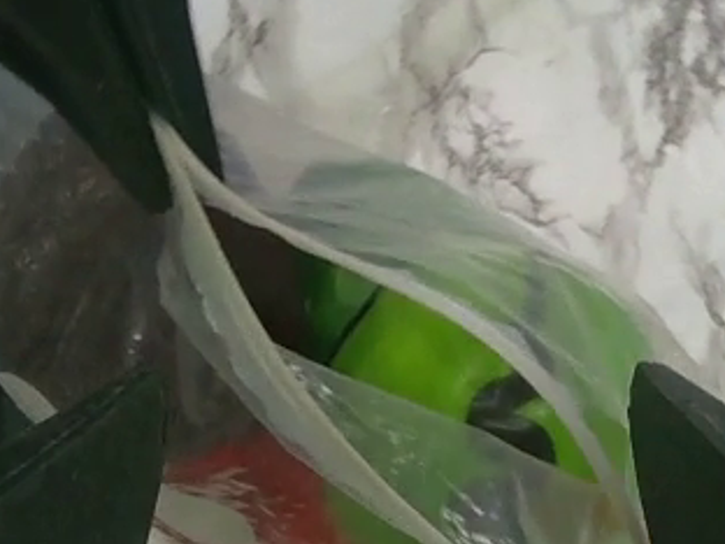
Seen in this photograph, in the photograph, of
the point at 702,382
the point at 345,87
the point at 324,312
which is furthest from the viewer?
the point at 345,87

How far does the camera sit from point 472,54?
446 mm

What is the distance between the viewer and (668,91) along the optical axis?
0.438m

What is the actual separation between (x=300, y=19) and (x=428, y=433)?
33.3cm

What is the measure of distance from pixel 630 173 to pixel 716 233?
4.9cm

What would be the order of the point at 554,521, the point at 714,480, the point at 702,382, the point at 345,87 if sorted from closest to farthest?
1. the point at 714,480
2. the point at 554,521
3. the point at 702,382
4. the point at 345,87

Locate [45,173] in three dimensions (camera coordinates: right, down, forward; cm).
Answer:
(-6.3, -2.0, 18.6)

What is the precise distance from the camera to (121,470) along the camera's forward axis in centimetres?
12.8

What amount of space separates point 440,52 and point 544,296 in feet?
0.943

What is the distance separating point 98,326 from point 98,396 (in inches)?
2.47

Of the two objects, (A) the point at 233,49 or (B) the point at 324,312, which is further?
(A) the point at 233,49

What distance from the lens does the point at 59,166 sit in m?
0.185

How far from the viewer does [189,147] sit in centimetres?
15.6

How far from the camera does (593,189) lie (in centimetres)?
42.2

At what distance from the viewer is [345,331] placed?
18.6cm

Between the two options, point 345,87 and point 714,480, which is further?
point 345,87

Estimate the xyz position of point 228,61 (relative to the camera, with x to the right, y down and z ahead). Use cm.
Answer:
(-6.4, -10.2, 44.8)

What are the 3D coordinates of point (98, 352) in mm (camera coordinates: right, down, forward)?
(-54, 16, 192)

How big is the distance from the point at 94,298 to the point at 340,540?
7.0cm

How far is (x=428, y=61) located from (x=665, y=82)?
0.117 metres

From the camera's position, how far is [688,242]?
0.412 m

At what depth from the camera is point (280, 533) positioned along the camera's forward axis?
7.56 inches

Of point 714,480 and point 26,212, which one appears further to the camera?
point 26,212
